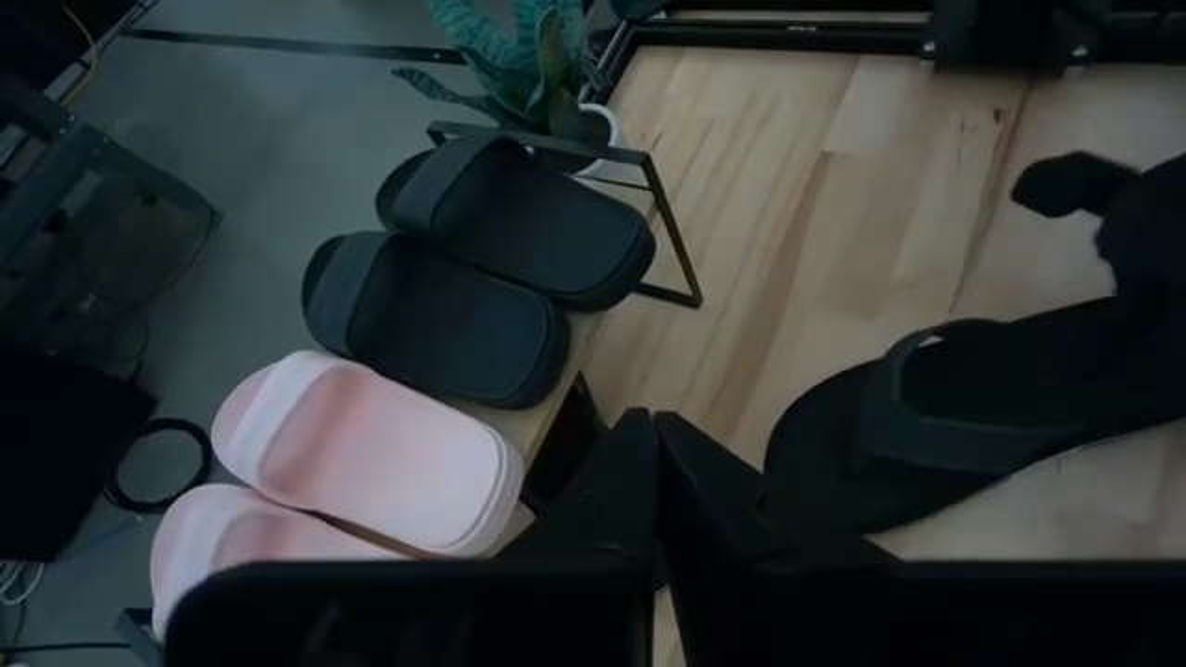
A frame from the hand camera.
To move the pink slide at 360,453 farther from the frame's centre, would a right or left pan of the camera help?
Right
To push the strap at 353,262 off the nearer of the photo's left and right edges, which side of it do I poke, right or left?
Right
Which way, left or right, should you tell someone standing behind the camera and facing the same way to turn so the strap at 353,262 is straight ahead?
Left
